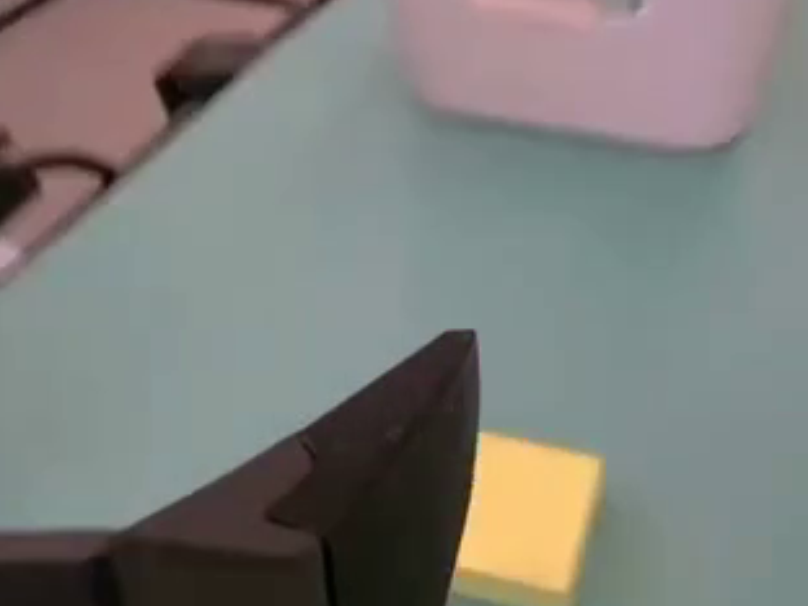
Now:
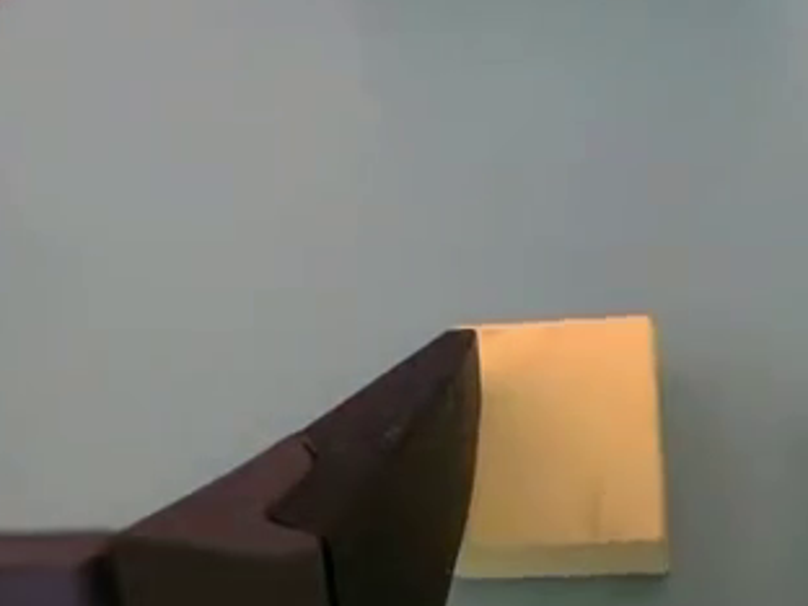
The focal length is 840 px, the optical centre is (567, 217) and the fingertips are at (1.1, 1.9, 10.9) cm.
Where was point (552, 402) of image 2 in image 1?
[509, 495]
